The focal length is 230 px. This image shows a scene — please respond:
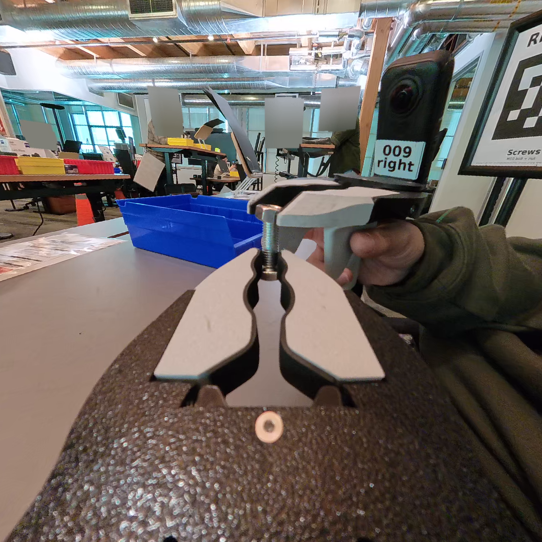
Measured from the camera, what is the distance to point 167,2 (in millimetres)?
2818

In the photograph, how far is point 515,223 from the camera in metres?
2.717

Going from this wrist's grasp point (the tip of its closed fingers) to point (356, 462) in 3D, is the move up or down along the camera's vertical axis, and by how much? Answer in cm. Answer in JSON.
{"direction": "down", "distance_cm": 4.8}

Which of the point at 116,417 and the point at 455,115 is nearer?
the point at 116,417

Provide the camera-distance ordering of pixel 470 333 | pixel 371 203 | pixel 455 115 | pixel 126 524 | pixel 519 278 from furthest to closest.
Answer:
pixel 455 115
pixel 470 333
pixel 519 278
pixel 371 203
pixel 126 524

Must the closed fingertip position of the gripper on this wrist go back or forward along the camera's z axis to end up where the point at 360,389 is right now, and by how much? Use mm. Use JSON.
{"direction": "back", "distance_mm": 83}

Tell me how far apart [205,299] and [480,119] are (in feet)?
2.769

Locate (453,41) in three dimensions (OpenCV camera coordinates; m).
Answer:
(2.756, -3.464, 3.439)

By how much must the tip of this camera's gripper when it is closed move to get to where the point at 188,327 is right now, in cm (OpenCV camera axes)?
(-2.8, 3.0, -6.6)

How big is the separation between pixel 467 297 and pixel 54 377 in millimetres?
375

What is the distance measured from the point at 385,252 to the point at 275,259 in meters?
0.089

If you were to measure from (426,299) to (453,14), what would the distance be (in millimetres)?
3877

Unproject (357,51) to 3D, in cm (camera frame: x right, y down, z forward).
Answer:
(144.5, -365.5, 378.6)

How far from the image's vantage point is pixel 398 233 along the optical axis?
0.167 m

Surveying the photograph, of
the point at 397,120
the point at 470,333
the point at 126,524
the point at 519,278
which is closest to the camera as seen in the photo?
the point at 126,524

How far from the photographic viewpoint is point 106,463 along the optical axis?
0.044 meters

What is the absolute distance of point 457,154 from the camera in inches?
124.92

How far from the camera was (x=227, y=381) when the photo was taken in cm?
6.8

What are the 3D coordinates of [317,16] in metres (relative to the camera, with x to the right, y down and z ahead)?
(0.559, -3.068, 2.738)

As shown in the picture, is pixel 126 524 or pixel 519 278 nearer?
pixel 126 524

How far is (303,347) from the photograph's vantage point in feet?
0.233

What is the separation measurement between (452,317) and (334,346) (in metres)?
0.218

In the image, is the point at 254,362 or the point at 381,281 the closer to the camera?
the point at 254,362

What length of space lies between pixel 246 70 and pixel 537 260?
6.509m

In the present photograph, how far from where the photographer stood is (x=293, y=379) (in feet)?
0.245

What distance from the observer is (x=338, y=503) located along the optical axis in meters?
0.039

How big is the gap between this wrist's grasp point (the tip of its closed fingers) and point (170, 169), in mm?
3691
